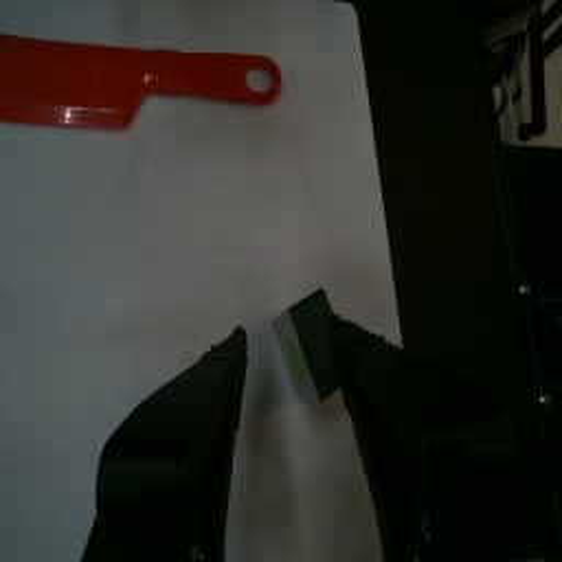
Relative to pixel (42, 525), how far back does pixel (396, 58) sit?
0.085 m.
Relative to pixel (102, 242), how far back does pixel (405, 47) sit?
0.065 m.
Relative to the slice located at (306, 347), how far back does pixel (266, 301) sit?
0.038 m.
